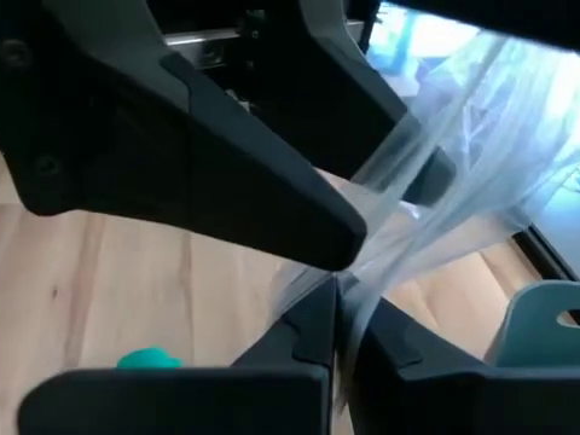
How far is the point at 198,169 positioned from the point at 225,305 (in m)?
0.293

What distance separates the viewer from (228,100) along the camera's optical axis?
0.244 feet

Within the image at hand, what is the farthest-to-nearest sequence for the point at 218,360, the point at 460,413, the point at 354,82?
the point at 218,360 > the point at 354,82 > the point at 460,413

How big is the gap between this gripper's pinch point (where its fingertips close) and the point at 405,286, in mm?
298

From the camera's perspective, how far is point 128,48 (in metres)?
0.073

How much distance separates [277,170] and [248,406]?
0.042 metres

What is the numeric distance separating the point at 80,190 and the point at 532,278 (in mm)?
443

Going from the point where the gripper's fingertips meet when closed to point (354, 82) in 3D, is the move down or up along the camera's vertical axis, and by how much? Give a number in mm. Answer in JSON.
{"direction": "up", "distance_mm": 53}

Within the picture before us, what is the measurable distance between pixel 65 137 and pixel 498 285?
1.364 ft

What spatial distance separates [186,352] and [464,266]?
0.291m

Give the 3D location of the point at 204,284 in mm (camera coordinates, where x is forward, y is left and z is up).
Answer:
(366, 79, -63)

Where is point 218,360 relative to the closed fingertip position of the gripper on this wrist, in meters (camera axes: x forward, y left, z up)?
(0.207, 0.071, -0.097)

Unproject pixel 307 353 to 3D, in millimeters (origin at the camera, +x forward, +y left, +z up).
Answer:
(62, -3, -22)

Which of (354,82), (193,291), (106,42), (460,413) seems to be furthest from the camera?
(193,291)

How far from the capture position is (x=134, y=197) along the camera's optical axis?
90 millimetres

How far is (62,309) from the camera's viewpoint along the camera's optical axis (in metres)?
0.335

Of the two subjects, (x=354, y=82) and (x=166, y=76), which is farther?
(x=354, y=82)

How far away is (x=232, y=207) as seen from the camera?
7.7 cm

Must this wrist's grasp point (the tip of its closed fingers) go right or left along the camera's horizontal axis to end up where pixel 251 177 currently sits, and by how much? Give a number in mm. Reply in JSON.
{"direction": "left", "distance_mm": 20}

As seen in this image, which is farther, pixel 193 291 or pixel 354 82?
pixel 193 291

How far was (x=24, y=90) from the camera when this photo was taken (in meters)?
0.077

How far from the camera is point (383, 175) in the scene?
9.9 centimetres

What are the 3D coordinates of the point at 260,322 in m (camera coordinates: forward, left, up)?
(0.343, 0.026, -0.092)

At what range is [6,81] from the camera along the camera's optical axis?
7.5cm

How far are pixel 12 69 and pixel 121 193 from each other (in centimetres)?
3.1

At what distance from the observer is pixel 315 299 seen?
3.35 inches
